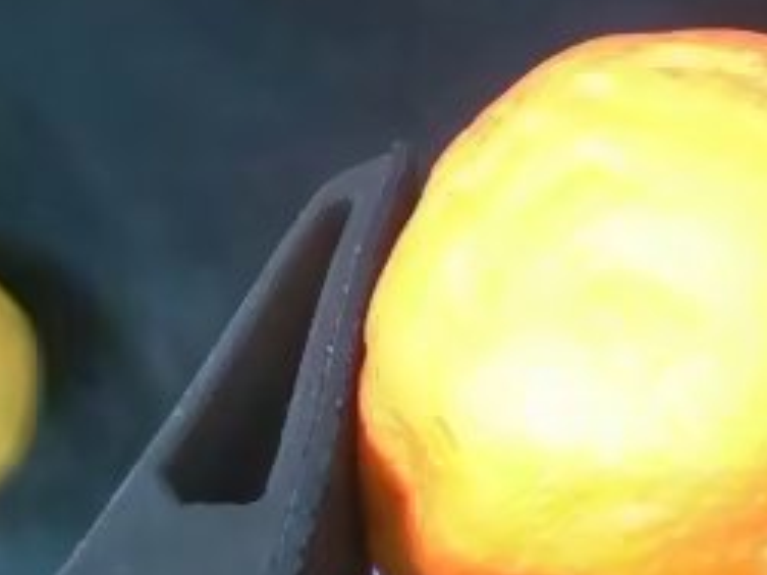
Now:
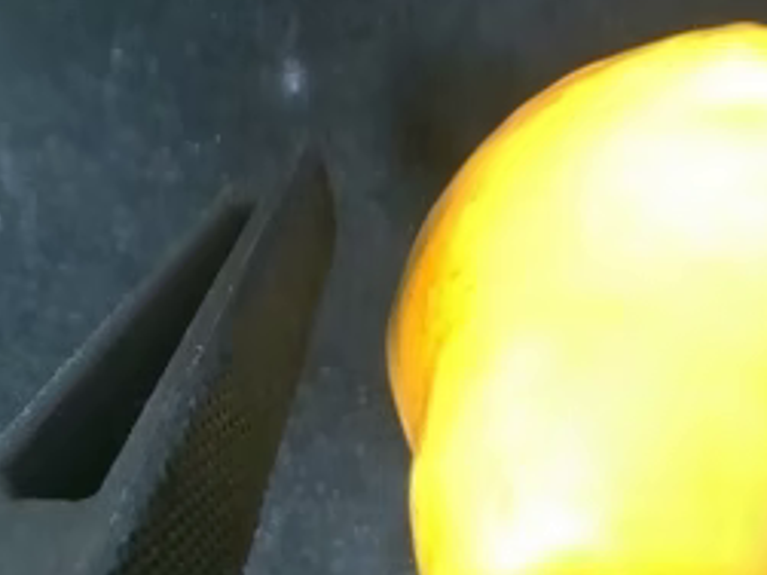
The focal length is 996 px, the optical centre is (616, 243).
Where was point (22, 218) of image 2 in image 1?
out of view
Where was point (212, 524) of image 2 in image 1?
on the gripper
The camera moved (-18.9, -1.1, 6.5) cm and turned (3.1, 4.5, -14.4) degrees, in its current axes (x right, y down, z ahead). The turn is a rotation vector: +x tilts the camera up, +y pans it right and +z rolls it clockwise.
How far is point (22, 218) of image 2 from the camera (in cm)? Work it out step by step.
Same point in image 1: out of view, so can't triangulate
Estimated depth: about 14.1 cm
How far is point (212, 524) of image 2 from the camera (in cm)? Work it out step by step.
Same point in image 1: it moves with the camera, so can't triangulate
Estimated depth: about 9.0 cm
